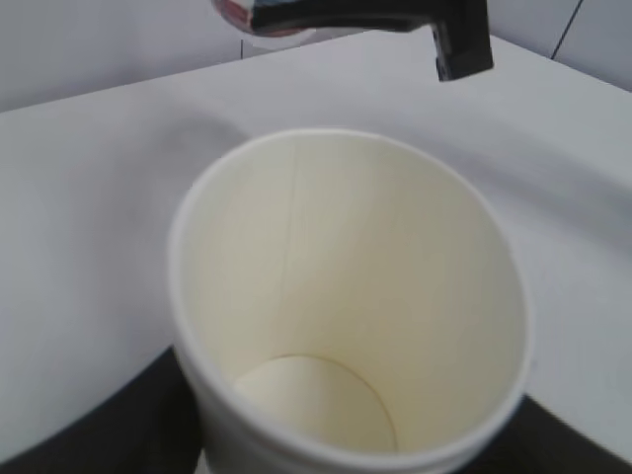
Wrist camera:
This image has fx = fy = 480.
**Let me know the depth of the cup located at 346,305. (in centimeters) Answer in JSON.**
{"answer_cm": 14.5}

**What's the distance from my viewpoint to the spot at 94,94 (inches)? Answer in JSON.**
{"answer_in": 14.7}

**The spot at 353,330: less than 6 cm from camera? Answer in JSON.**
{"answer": false}

